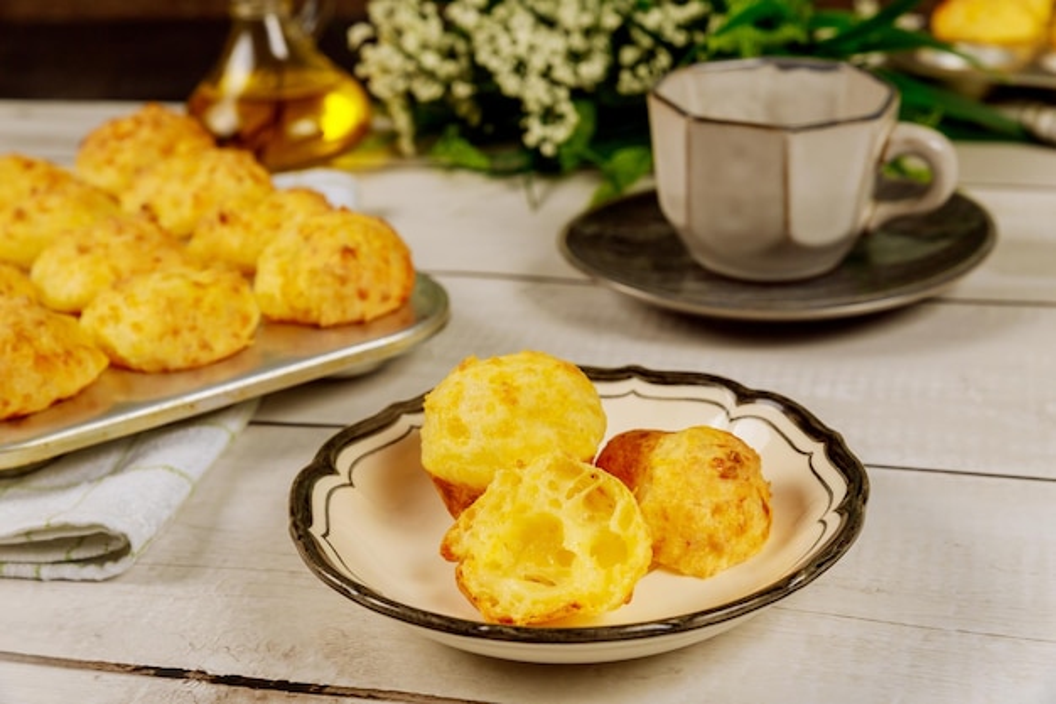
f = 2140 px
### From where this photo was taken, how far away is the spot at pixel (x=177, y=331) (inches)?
Around 27.2in.

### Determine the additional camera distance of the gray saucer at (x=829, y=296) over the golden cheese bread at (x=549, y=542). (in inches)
That's about 7.4in.

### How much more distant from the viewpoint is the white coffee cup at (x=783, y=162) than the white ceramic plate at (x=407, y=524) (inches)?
Looks like 4.9in.

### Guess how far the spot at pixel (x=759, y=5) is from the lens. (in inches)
36.5in from the camera.

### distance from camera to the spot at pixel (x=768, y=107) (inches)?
Somewhere near 31.7in.

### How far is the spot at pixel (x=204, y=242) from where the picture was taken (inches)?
I'd say 30.5in.

